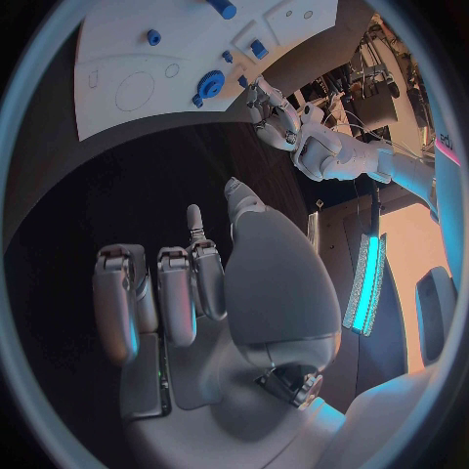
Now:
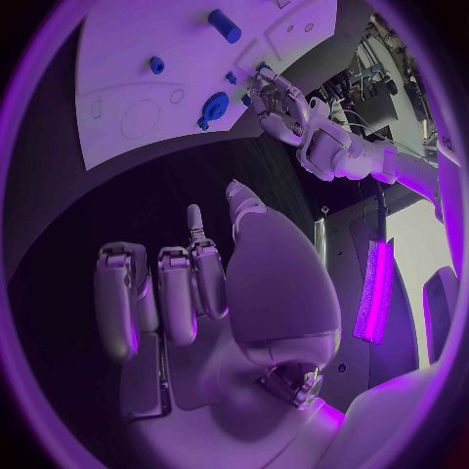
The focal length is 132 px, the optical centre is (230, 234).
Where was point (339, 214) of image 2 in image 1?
[333, 209]
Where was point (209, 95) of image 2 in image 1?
[204, 72]
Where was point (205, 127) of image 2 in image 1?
[200, 104]
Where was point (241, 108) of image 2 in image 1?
[238, 90]
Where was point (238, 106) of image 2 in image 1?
[234, 86]
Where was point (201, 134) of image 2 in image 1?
[196, 112]
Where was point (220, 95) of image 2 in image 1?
[215, 73]
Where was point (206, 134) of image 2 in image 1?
[201, 113]
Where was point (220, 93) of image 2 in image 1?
[215, 71]
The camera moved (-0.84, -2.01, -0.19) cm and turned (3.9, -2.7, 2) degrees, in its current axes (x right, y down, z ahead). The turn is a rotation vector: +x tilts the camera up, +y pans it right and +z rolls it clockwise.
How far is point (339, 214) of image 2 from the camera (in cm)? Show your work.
Same point in image 1: (333, 209)
Lens distortion: too large to triangulate
Estimated depth ≈ 241.5 cm
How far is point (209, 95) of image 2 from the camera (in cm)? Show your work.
Same point in image 1: (204, 72)
Lens distortion: too large to triangulate
Estimated depth ≈ 19.2 cm
